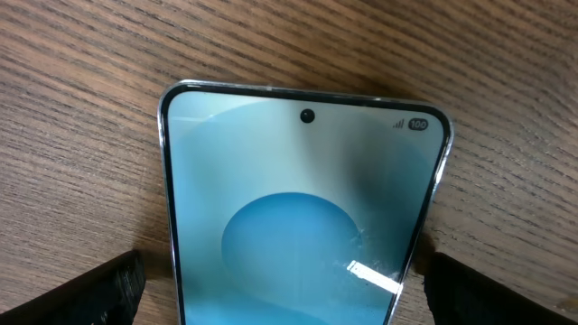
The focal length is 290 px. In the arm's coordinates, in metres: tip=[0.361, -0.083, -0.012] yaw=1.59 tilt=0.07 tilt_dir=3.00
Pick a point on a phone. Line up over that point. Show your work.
Phone: at (303, 170)
Where the gripper would land: (286, 266)
Offset right in the image ≈ 0.004 m
Offset up in the image ≈ 0.036 m
Image right, in the arm's axes = (cos(yaw), sin(yaw)) = (cos(1.59), sin(1.59)) = (-0.019, 1.000)
Image up, in the arm's axes = (-sin(yaw), cos(yaw)) = (-1.000, -0.019)
Move = offset right × image right + offset up × image up = 0.004 × (-0.019, 1.000) + 0.036 × (-1.000, -0.019) = (-0.036, 0.003) m
Target = tip + move = (0.361, -0.083) + (-0.036, 0.003) = (0.325, -0.080) m
Distance to move = √((-0.036)² + 0.003²) = 0.036 m
Lined up already (within 0.02 m)? 0.036 ≥ 0.02, so no
